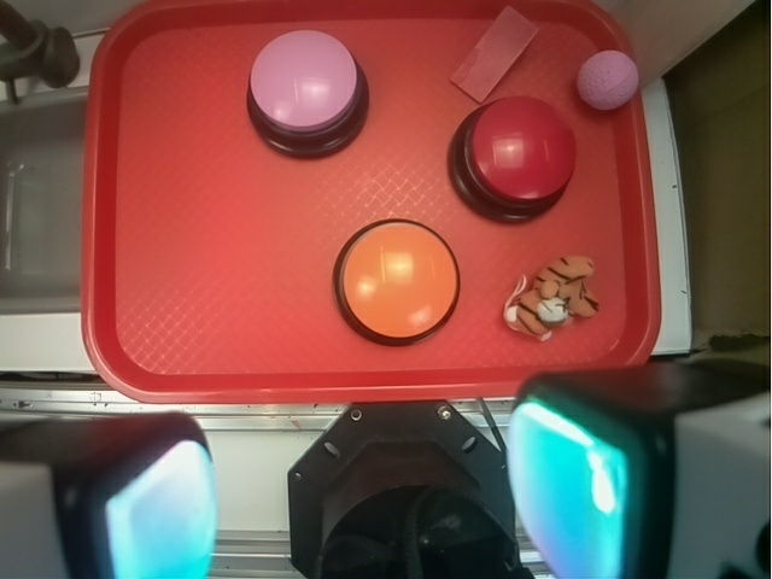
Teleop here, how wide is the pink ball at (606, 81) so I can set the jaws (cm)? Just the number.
4.3
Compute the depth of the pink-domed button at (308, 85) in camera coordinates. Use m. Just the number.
0.261
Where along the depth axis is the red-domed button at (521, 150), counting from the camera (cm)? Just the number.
25.8
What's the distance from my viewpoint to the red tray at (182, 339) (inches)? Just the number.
11.1
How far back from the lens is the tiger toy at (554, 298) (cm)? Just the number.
25.9
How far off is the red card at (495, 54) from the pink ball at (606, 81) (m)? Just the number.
0.082
